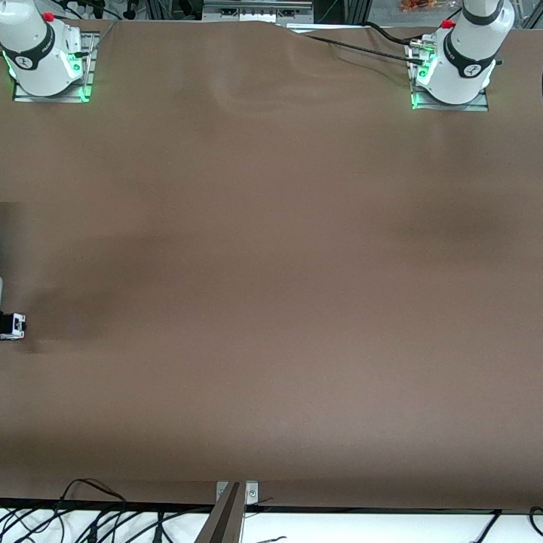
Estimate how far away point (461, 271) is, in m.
1.104
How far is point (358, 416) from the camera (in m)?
1.002
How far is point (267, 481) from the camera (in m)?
0.964
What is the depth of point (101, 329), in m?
1.060
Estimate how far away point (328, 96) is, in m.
1.247
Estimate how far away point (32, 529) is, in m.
0.936
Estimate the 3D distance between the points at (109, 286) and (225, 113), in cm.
50.8
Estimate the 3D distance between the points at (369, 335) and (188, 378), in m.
0.397
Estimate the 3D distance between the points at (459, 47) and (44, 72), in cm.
98.0
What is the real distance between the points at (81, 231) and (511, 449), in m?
1.028
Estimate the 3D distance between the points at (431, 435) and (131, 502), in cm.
61.1
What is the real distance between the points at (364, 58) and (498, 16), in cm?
34.7
